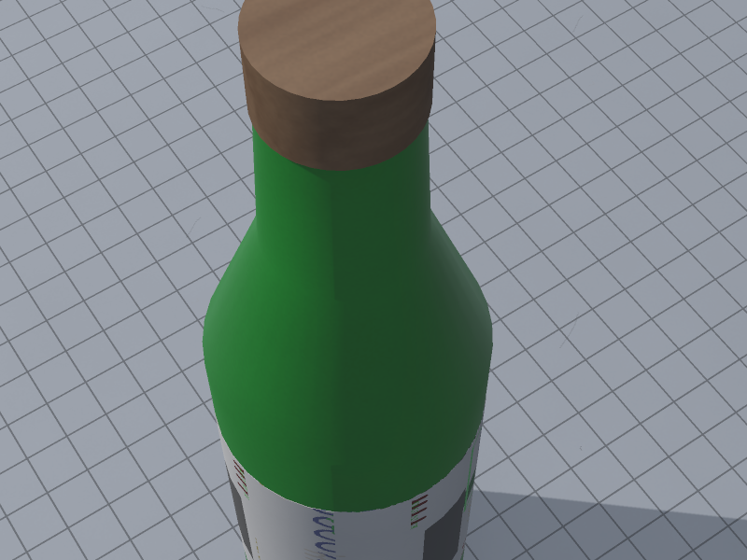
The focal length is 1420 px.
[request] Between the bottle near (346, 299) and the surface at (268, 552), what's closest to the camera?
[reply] bottle near (346, 299)
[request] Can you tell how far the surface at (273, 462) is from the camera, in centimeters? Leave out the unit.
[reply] 28
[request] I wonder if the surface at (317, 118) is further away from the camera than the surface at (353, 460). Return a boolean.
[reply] false
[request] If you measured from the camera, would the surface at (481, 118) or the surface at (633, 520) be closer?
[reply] surface at (633, 520)
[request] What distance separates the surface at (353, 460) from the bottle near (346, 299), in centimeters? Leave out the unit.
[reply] 4
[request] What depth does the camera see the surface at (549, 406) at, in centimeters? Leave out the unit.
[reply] 44
